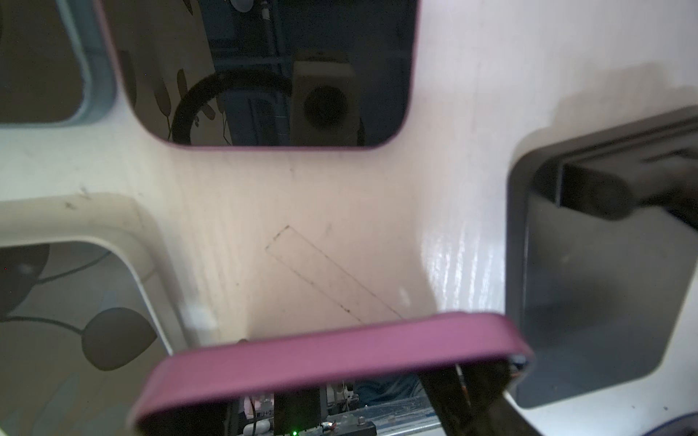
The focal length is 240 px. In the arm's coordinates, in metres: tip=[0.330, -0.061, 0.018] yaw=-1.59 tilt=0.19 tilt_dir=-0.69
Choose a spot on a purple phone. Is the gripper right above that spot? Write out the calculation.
Purple phone: at (461, 385)
Going straight down, the gripper lands at: (346, 343)
Error right in the image ≈ 0.029 m
Error up in the image ≈ 0.014 m (measured parallel to the ground, though from here the point appears below the landing spot)
Image right, in the arm's axes = (cos(yaw), sin(yaw)) = (cos(-1.59), sin(-1.59)) = (-0.019, -1.000)
Image up, in the arm's axes = (-sin(yaw), cos(yaw)) = (1.000, -0.019)
Move = error right * image right + error up * image up = 0.029 * (-0.019, -1.000) + 0.014 * (1.000, -0.019) = (0.013, -0.029) m
Goal = tip + move = (0.330, -0.061) + (0.013, -0.029) = (0.343, -0.090) m
Distance to move = sqrt(0.013^2 + (-0.029)^2) = 0.032 m
Lined up (within 0.02 m)? 0.032 >= 0.02, so no
